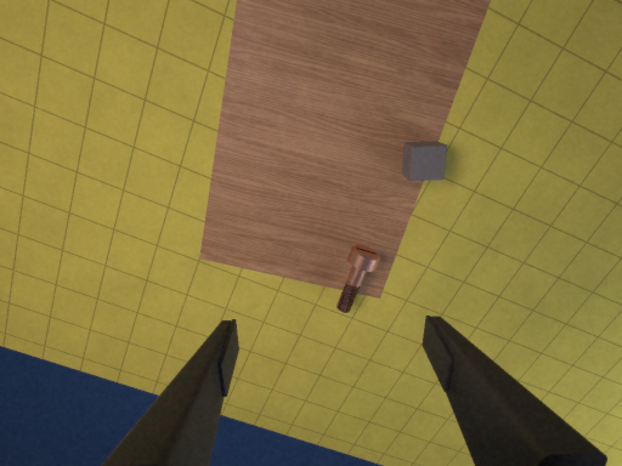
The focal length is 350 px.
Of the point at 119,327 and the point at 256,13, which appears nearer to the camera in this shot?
the point at 256,13

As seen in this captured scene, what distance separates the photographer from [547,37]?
368mm

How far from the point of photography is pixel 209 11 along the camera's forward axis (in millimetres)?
361

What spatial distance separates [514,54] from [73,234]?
1.862ft

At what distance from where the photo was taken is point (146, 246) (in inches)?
18.09

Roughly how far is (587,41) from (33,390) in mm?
2023

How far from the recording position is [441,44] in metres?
0.371

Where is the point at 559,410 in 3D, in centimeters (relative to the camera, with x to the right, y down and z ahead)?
(39.9, 28.6, 56.0)

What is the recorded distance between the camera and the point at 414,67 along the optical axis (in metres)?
0.379

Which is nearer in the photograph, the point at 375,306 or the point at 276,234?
the point at 276,234

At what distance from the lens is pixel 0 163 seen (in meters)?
0.420

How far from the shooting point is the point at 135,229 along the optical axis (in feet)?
1.479

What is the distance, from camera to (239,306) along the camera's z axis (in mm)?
492

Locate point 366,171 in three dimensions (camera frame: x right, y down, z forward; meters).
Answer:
(0.067, -0.074, 0.421)

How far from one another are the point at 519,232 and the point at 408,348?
0.731 feet

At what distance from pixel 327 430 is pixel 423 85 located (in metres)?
0.537

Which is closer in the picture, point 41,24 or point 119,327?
point 41,24
